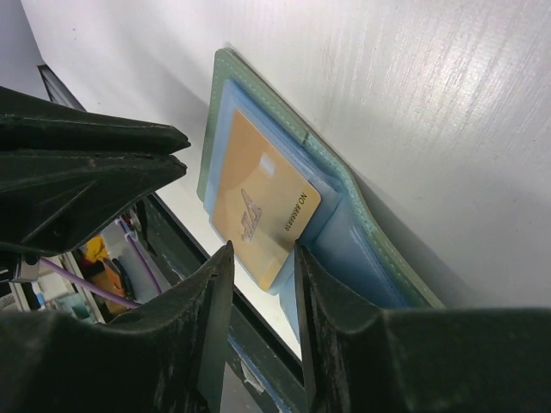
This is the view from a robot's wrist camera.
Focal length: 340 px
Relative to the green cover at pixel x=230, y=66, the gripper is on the right.
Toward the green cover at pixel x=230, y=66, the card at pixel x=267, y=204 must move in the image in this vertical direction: up.
